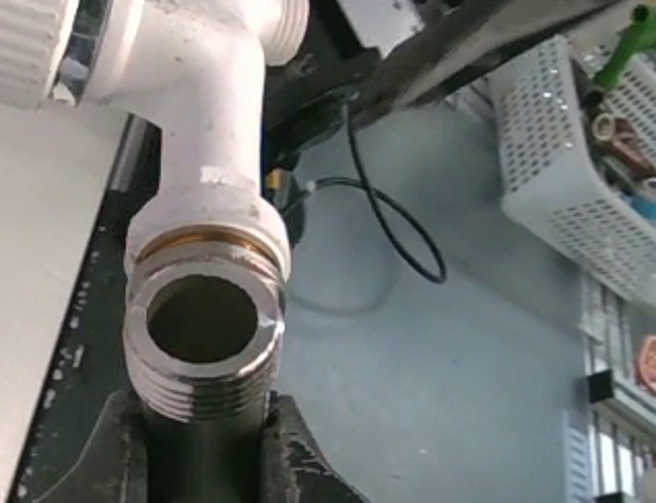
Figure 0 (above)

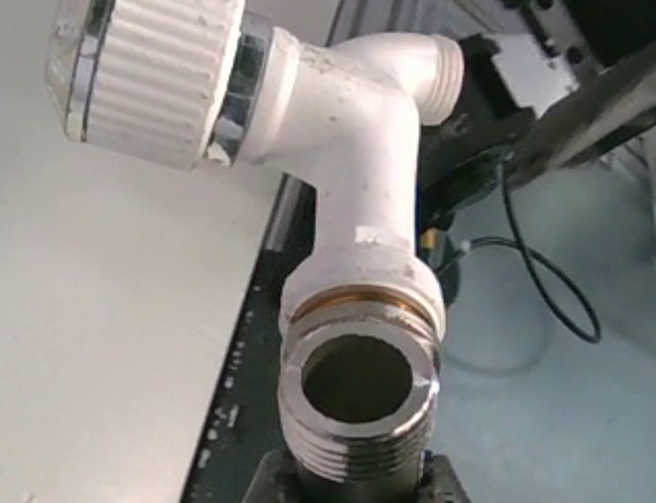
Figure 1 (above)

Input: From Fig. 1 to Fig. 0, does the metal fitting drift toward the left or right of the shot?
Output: Left
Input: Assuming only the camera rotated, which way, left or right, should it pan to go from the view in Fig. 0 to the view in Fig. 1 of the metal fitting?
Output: Left
